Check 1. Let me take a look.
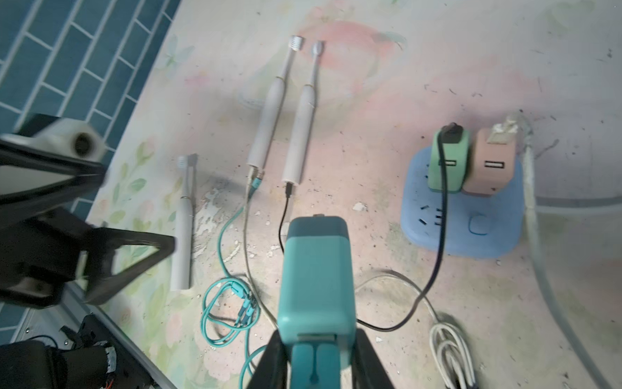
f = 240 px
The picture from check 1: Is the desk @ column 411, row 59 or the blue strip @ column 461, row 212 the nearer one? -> The blue strip
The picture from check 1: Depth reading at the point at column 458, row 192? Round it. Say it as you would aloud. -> Nine inches
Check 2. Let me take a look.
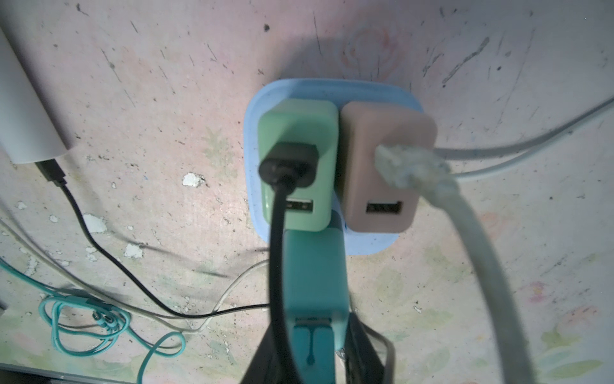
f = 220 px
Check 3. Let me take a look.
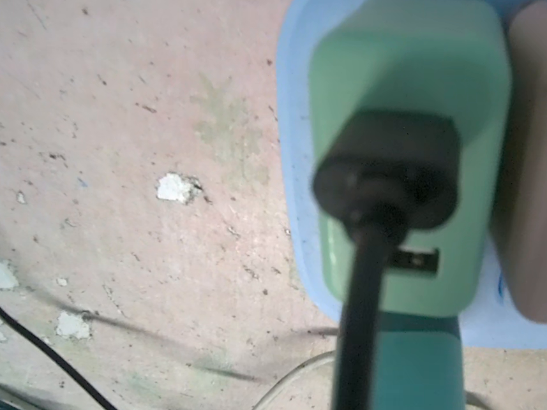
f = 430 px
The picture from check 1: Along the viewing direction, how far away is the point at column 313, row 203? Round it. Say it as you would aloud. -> Twelve inches
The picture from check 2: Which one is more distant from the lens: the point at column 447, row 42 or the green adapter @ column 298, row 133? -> The point at column 447, row 42
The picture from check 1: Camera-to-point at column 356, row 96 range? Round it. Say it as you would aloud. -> Thirteen inches
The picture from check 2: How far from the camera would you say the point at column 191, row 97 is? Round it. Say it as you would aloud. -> Five inches
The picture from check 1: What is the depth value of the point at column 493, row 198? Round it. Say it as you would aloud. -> Eight inches
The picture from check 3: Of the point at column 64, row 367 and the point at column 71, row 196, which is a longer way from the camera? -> The point at column 64, row 367
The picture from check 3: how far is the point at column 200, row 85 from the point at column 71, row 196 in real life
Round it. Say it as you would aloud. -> Three inches
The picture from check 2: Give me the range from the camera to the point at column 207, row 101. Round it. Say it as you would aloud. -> Five inches
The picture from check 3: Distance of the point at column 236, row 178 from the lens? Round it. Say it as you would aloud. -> Six inches
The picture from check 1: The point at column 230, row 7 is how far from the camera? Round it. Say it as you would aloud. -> Twenty inches
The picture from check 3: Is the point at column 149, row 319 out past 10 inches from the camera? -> No
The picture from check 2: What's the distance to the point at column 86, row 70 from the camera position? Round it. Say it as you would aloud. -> Five inches
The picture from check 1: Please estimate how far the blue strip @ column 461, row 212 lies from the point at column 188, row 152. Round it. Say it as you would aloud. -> Seventeen inches
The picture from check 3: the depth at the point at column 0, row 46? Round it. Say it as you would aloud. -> Six inches
